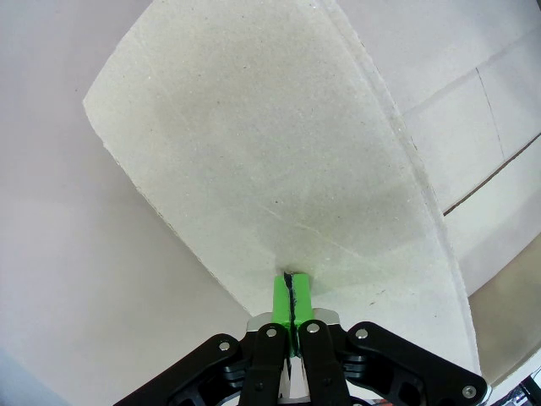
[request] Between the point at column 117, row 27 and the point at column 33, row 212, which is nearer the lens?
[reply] The point at column 117, row 27.
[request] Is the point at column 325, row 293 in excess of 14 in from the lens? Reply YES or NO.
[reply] NO
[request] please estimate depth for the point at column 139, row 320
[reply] I'd say 9.8 in.
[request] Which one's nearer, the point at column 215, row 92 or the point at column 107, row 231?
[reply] The point at column 215, row 92, I think.
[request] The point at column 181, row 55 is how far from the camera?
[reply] The depth is 4.2 in.
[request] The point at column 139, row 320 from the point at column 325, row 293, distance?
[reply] Around 7.3 in, point to point.
